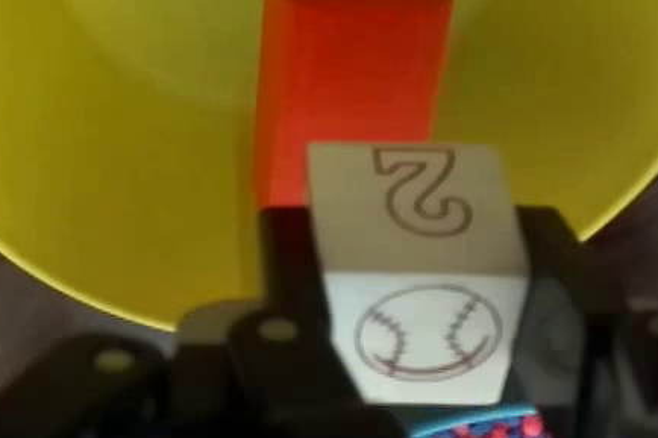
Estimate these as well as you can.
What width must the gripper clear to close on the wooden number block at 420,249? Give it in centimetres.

Roughly 2.8 centimetres

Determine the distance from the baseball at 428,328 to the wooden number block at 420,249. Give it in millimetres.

Roughly 11 millimetres

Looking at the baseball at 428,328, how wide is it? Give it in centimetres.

Roughly 2.1 centimetres

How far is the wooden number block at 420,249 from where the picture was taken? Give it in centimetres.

Roughly 15.2 centimetres

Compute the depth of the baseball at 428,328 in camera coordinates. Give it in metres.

Roughly 0.154 metres

